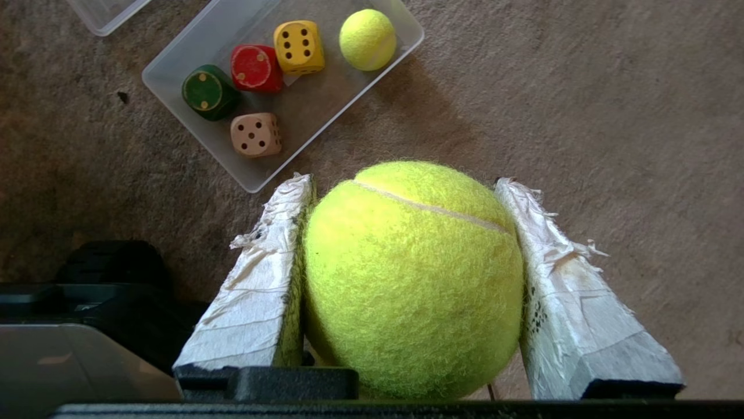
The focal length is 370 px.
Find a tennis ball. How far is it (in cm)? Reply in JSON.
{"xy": [368, 31], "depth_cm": 40.6}
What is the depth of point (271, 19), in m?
0.457
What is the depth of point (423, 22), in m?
0.462
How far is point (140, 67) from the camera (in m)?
0.476
